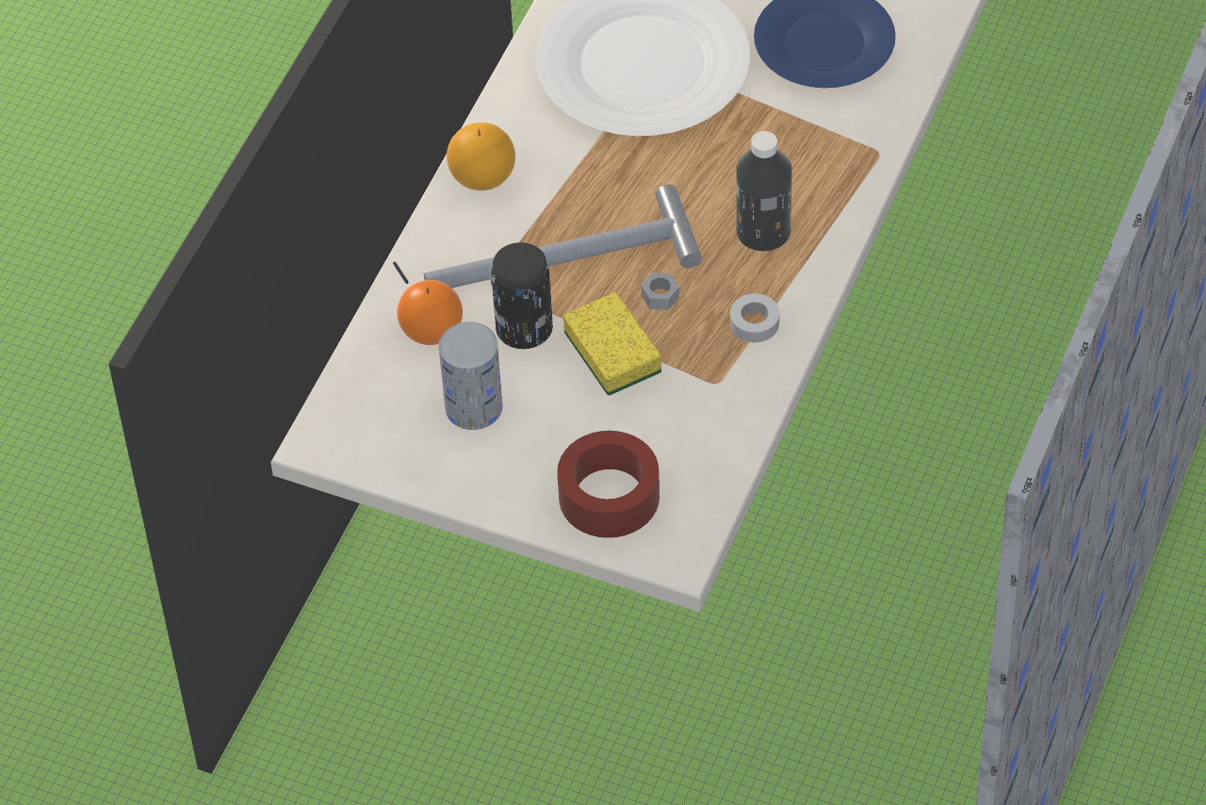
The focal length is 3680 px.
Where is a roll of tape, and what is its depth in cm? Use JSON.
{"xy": [755, 329], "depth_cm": 423.2}
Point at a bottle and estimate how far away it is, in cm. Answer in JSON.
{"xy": [763, 194], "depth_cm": 424.7}
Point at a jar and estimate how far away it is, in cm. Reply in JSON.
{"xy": [522, 296], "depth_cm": 416.6}
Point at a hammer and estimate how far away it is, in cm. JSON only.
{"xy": [599, 243], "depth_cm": 431.2}
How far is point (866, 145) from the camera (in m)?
4.42
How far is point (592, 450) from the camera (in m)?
4.11
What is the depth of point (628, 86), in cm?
448.8
